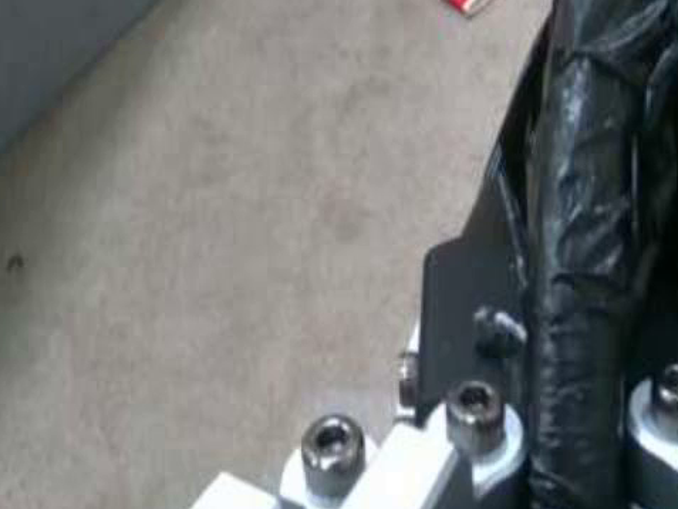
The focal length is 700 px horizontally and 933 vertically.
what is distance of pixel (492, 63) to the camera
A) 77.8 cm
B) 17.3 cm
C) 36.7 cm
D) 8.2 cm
A) 77.8 cm
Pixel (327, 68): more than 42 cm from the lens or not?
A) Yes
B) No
A) Yes
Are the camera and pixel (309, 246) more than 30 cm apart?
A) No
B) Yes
B) Yes
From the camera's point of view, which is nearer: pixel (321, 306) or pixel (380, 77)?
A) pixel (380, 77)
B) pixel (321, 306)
B) pixel (321, 306)
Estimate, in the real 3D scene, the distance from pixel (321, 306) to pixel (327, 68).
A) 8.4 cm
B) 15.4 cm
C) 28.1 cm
C) 28.1 cm
